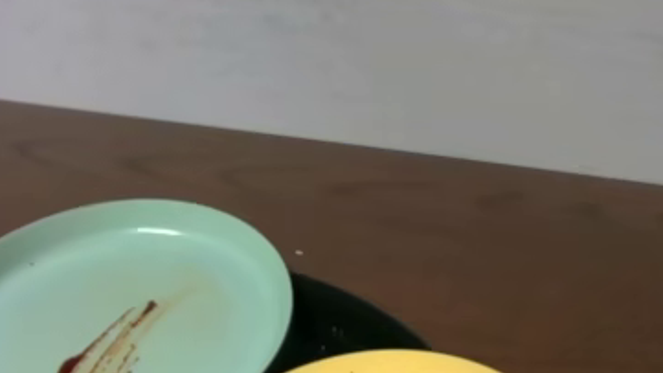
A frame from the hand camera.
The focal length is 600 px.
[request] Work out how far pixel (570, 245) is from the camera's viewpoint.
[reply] 17.3 inches
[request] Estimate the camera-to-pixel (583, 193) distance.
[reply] 20.2 inches
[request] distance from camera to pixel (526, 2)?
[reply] 19.3 inches
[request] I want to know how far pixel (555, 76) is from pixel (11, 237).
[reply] 16.7 inches
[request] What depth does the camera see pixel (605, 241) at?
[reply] 17.4 inches
